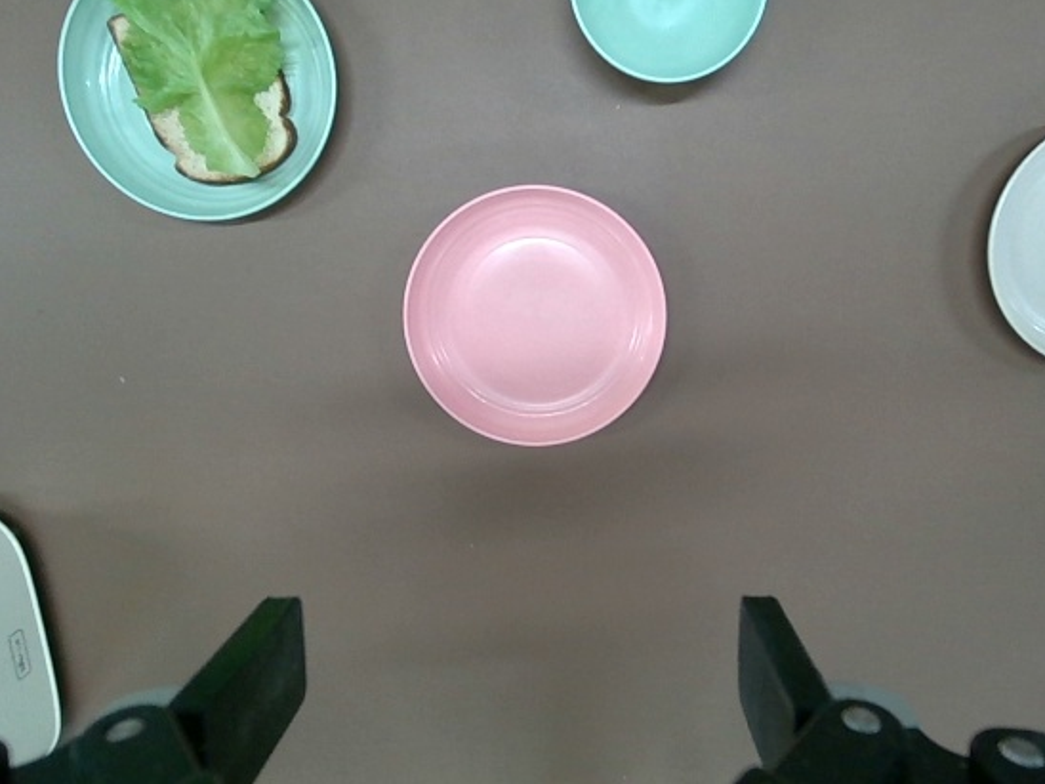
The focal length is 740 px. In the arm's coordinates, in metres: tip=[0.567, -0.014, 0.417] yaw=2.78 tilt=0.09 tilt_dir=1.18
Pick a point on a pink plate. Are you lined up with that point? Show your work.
Pink plate: at (536, 298)
Where the gripper would land: (558, 318)
Offset right in the image ≈ -0.017 m
Offset up in the image ≈ 0.016 m
Image right, in the arm's axes = (cos(yaw), sin(yaw)) = (cos(2.78), sin(2.78)) = (-0.935, 0.354)
Image up, in the arm's axes = (-sin(yaw), cos(yaw)) = (-0.354, -0.935)
Move = offset right · image right + offset up · image up = -0.017 · (-0.935, 0.354) + 0.016 · (-0.354, -0.935) = (0.010, -0.021) m
New position = tip + move = (0.567, -0.014) + (0.010, -0.021) = (0.577, -0.035) m
Distance to move = √(0.010² + (-0.021)²) = 0.023 m
Lined up (within 0.02 m)? 0.023 ≥ 0.02, so no
